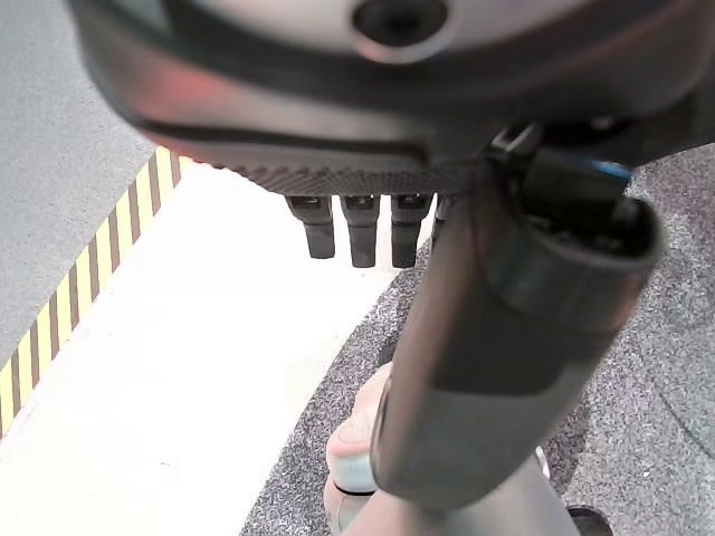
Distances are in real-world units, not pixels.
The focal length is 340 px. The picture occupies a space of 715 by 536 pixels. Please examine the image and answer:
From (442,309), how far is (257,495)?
564 mm

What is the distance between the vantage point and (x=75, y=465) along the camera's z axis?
0.545m

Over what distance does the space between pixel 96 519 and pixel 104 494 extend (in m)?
0.041

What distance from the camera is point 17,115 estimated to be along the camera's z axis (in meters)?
0.680

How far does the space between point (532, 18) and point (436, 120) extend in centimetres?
1.7

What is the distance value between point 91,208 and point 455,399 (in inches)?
31.18

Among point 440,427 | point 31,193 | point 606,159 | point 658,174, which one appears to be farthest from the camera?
point 31,193

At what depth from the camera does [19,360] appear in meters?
0.596

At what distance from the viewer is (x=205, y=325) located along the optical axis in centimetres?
55.2

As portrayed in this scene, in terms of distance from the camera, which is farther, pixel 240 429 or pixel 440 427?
pixel 240 429

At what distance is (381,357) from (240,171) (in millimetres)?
454

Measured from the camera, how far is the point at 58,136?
2.170 feet

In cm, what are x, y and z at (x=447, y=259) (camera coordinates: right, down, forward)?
(1.5, -0.4, 6.8)

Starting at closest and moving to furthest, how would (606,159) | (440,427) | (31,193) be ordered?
(606,159) < (440,427) < (31,193)

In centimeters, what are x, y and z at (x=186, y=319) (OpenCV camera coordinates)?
(-30.4, 6.3, 55.8)

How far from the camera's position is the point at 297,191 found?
0.087m

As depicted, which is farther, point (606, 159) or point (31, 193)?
point (31, 193)

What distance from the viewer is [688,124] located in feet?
0.175

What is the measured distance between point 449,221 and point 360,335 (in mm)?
456

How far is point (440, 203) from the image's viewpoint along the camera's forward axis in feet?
0.368

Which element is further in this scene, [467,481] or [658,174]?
[658,174]

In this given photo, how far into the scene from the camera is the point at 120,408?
550 mm

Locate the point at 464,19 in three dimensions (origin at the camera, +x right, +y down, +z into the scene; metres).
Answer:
(0.011, -0.032, 0.042)
